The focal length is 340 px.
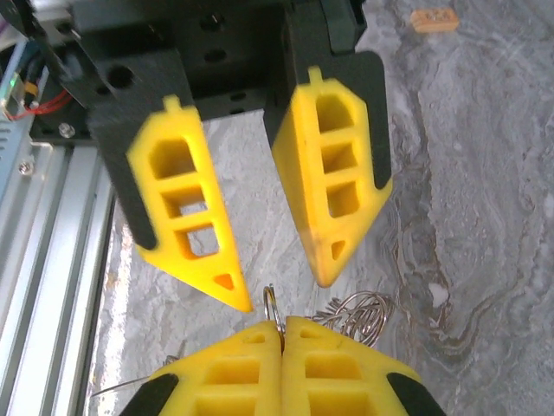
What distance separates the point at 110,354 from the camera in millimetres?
255

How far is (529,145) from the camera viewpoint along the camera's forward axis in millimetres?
400

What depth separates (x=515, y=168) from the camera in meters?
0.382

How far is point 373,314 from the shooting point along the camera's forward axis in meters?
0.290

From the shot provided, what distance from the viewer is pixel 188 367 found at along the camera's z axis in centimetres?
6.7

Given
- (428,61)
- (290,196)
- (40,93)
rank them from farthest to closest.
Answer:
(428,61)
(40,93)
(290,196)

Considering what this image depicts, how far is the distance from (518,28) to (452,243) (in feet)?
1.303

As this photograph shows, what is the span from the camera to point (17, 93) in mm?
335

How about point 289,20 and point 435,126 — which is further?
point 435,126

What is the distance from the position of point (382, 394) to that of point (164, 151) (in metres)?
0.075

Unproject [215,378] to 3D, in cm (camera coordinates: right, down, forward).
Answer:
(-1.3, 3.6, 7.2)

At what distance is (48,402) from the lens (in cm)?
23.9

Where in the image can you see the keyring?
(270, 302)

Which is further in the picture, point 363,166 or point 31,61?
point 31,61

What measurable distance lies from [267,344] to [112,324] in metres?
0.237

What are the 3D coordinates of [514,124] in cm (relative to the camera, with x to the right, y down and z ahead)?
(29.1, -10.3, 41.2)

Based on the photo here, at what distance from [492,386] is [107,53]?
13.61 inches

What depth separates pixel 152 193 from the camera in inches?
3.46
